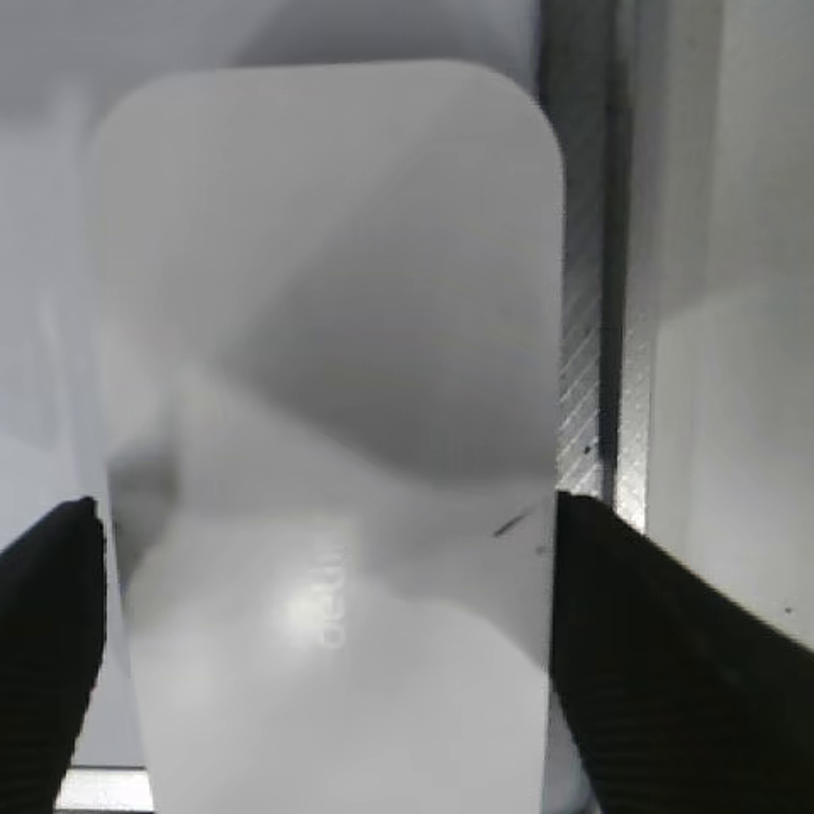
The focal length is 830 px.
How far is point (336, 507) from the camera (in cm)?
10.8
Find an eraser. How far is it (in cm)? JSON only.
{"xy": [324, 340], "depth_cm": 10.4}
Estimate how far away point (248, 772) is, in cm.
12.5
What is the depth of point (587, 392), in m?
0.133
